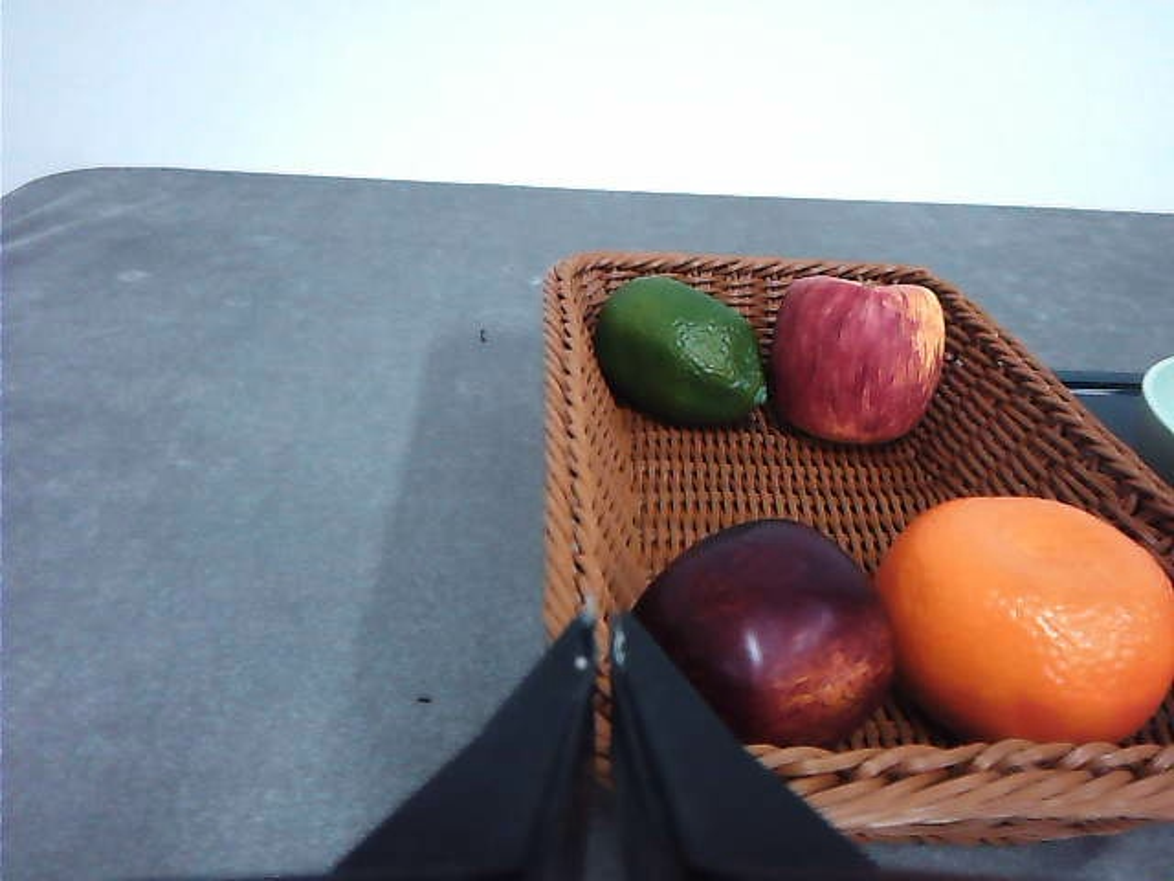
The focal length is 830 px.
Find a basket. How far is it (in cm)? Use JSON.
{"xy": [637, 487], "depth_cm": 33.1}
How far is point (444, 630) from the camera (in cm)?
27.8
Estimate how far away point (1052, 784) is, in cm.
17.1
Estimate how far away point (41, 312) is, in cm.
44.8
